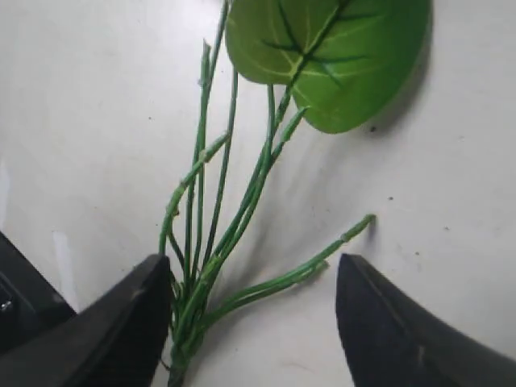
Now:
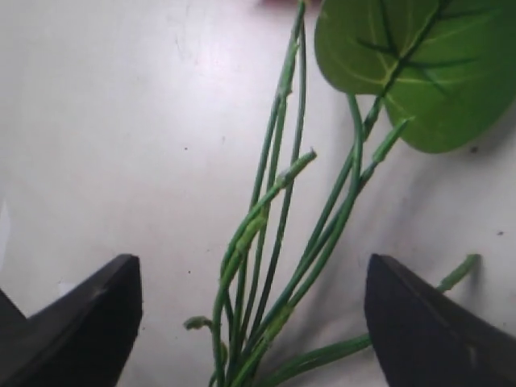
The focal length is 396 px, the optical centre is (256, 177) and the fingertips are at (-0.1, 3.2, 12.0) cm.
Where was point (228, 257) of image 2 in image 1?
[167, 220]
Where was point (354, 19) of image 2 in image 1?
[258, 24]
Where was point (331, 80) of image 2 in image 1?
[244, 74]
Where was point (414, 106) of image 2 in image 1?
[315, 95]
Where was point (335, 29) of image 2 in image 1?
[242, 33]
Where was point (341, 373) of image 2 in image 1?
[273, 306]
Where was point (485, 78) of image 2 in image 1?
[373, 72]
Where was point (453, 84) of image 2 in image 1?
[346, 77]
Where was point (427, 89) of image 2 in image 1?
[325, 80]
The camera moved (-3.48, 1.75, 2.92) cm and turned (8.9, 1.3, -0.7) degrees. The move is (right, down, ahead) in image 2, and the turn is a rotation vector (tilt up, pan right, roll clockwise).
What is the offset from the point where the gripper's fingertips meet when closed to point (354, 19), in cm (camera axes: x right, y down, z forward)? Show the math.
Same point in image 1: (258, 24)
Lens distortion: small
Corrected for the turn = (258, 24) rotated by (-8.9, -1.3, 0.7) degrees = (251, 91)
Shift in x = 251 - 354 = -103 px
Pixels from centre = 251 - 256 = -5 px
Depth = (focal length * move right - pixels from centre * move ahead) / shift = (396 * (-3.48) - (-5) * 2.92) / (-103) = (-1378.08 - (-14.6)) / (-103) = -1363.48 / (-103) = 13.2 cm
Right of the camera = (x - centre x) * depth / focal length = (354 - 256) * 13.2 / 396 = 3.3 cm
Down from the camera = (y - centre y) * depth / focal length = (19 - 177) * 13.2 / 396 = -5.3 cm
Offset = (right, down, depth) - fingertips = (3.3, -5.3, 13.2) - (-0.1, 3.2, 12.0) = (3.4, -8.5, 1.2) cm
Is that point where the fingertips would close? no
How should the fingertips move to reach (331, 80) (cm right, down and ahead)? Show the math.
Same point in image 1: (244, 74)
Lens distortion: small
Corrected for the turn = (244, 74) rotated by (-8.9, -1.3, 0.7) degrees = (236, 137)
Shift in x = 236 - 331 = -95 px
Pixels from centre = 236 - 256 = -20 px
Depth = (focal length * move right - pixels from centre * move ahead) / shift = (396 * (-3.48) - (-20) * 2.92) / (-95) = (-1378.08 - (-58.4)) / (-95) = -1319.68 / (-95) = 13.9 cm
Right of the camera = (x - centre x) * depth / focal length = (331 - 256) * 13.9 / 396 = 2.6 cm
Down from the camera = (y - centre y) * depth / focal length = (80 - 177) * 13.9 / 396 = -3.4 cm
Offset = (right, down, depth) - fingertips = (2.6, -3.4, 13.9) - (-0.1, 3.2, 12.0) = (2.7, -6.6, 1.9) cm
Is that point where the fingertips would close? no
